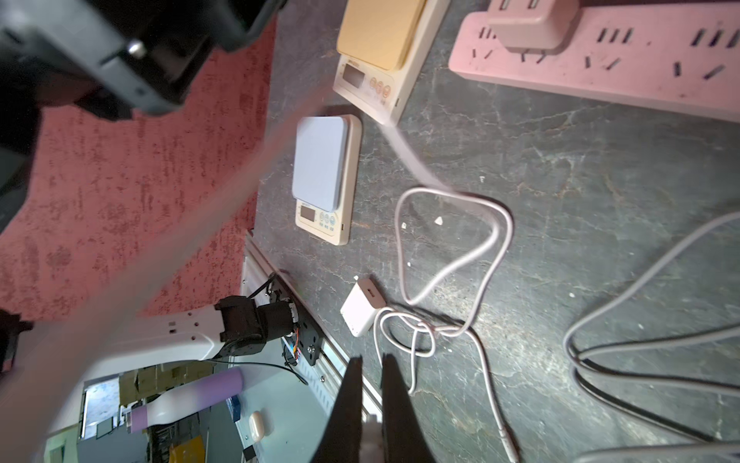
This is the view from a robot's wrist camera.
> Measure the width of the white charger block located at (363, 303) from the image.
It's about 6.6 centimeters across.
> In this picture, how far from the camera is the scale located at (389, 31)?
Around 28.4 centimeters.
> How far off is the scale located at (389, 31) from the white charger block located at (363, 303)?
I get 29.8 centimeters.
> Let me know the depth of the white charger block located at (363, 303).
The camera is 33.8 centimeters from the white charger block located at (363, 303).
